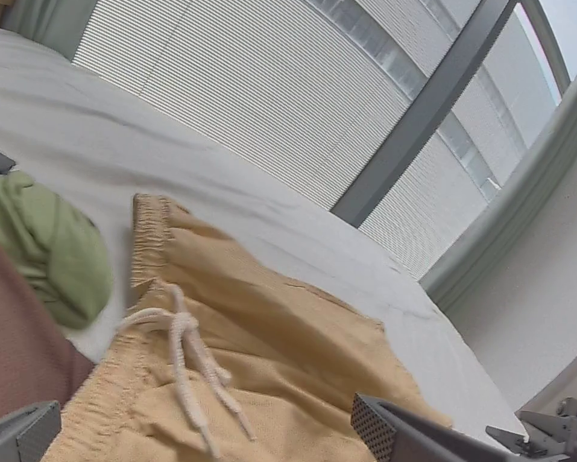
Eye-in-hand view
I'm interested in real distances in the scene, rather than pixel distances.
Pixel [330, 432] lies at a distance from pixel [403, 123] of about 1.46 m.
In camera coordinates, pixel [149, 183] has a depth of 0.40 m.
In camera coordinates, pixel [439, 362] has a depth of 0.68 m.
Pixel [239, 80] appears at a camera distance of 1.09 m.
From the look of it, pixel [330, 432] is 0.24 m from the camera.
